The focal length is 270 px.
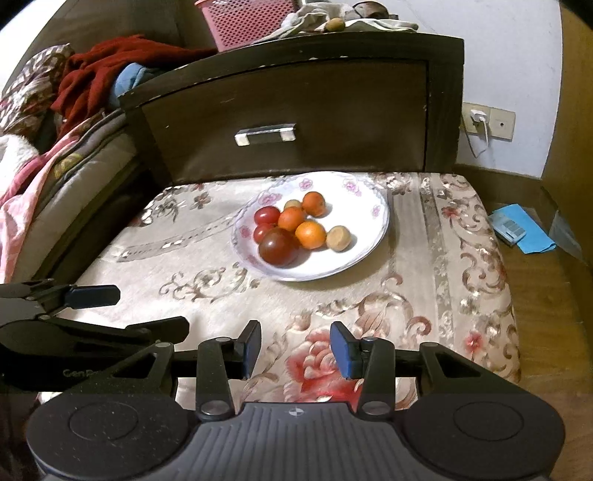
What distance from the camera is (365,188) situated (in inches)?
12.68

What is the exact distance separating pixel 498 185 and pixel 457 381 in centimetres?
87.4

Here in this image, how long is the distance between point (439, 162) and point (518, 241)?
19.09 inches

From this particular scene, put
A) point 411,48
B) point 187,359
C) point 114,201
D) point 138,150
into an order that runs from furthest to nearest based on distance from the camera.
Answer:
point 138,150 > point 114,201 > point 411,48 > point 187,359

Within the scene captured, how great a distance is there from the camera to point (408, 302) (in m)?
0.242

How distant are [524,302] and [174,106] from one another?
81.8 centimetres

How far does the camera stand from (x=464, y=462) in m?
0.034

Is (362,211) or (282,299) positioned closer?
(282,299)

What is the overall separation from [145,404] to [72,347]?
0.288 feet

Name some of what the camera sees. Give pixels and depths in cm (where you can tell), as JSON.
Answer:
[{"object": "blue packet", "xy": [532, 234], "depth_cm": 58.1}, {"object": "large dark tomato", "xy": [277, 247], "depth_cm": 27.8}, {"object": "white floral plate", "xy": [367, 236]}]

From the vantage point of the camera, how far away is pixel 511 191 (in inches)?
25.69

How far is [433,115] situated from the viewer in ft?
0.937

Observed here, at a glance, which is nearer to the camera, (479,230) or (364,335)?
(364,335)

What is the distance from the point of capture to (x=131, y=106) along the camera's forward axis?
36.4 cm

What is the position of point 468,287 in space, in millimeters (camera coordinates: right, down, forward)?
(169, 26, 233)

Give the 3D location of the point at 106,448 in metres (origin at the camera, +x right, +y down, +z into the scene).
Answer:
(-0.038, 0.037, 0.035)

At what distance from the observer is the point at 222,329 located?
0.890 feet

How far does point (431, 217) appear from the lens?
0.306 metres
